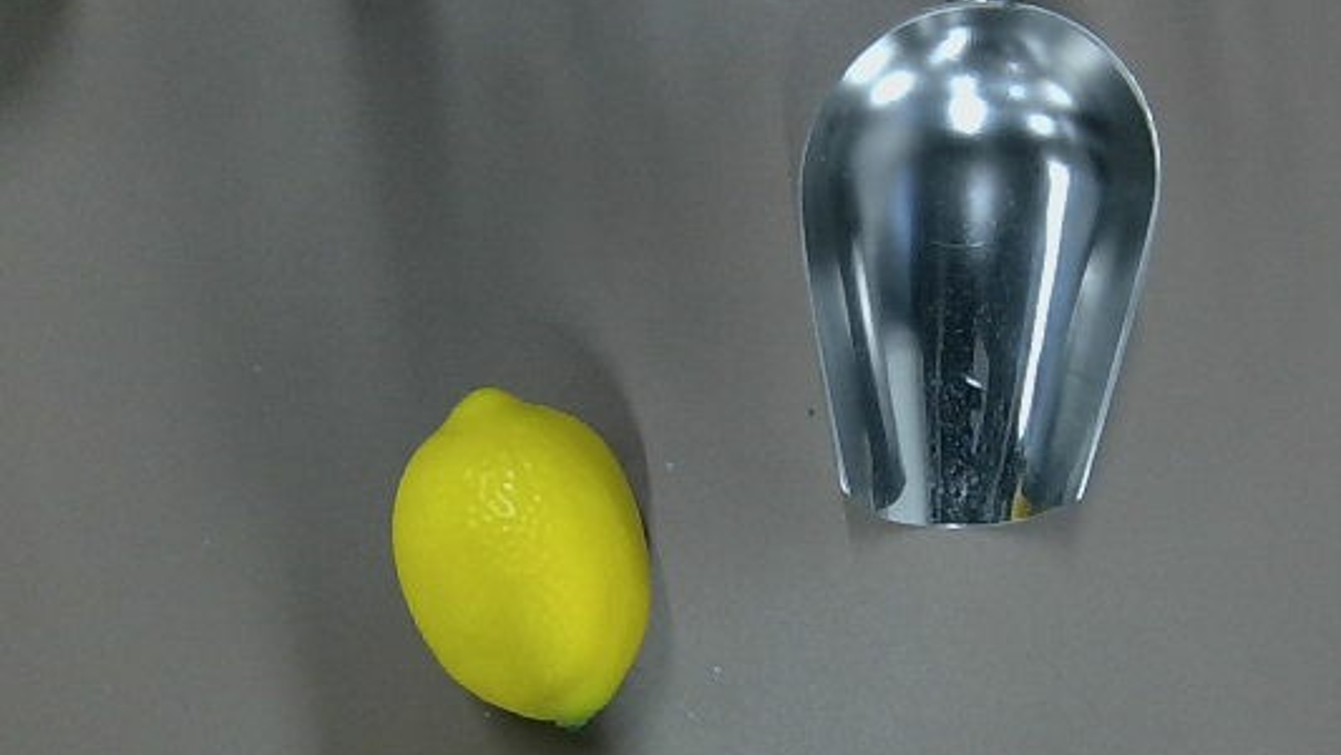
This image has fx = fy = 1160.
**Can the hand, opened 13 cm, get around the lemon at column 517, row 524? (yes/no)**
Yes.

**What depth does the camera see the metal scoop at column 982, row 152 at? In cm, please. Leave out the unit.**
30.9

